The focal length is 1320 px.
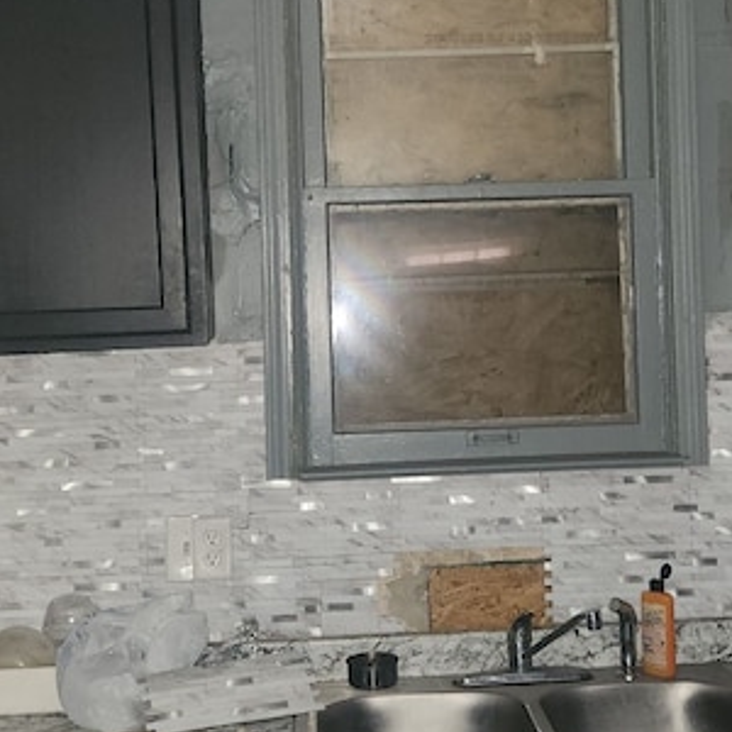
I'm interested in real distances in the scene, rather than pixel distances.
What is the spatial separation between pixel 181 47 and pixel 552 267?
920 millimetres

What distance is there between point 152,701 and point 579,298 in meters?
1.17

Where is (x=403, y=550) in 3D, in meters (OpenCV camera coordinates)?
(0.08, 0.37, 2.70)

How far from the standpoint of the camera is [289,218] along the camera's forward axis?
2.68m

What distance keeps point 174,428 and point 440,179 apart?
0.74 m

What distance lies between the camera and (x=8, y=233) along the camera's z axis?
231 centimetres

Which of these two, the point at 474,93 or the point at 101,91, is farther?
the point at 474,93

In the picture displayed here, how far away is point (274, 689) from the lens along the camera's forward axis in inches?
96.1

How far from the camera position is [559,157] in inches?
108

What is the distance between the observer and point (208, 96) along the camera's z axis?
2649 mm

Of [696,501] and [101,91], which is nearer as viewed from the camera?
[101,91]

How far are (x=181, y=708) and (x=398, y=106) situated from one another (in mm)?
1258

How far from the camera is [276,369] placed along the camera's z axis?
2691mm

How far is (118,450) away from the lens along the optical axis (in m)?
2.68

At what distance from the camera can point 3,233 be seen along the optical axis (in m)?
2.31

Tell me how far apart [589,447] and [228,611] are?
0.81m

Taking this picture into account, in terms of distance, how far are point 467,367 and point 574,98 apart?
60 centimetres

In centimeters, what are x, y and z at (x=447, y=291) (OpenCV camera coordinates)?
(17, -16, 275)

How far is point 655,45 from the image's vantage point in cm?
270

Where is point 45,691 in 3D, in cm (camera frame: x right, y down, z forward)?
(-60, 60, 251)
